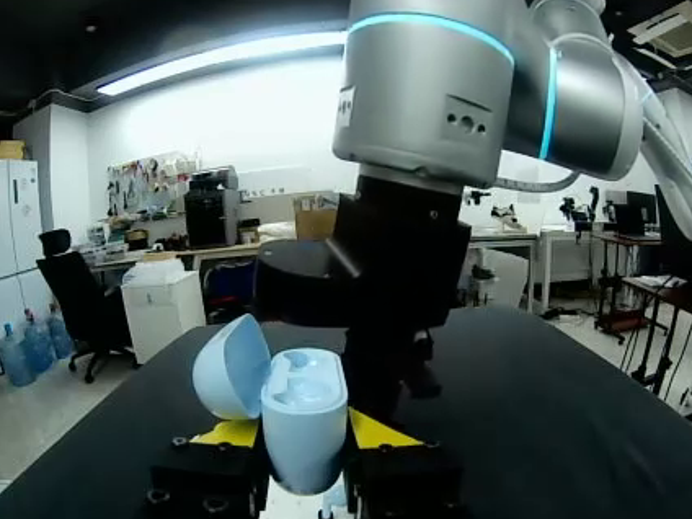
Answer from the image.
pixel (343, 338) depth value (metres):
0.56
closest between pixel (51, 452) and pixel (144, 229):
pixel (51, 452)
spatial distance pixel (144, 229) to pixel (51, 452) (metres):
3.37
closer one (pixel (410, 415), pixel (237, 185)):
pixel (410, 415)
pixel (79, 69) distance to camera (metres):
2.38
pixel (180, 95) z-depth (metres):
2.97
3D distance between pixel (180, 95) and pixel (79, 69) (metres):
1.25
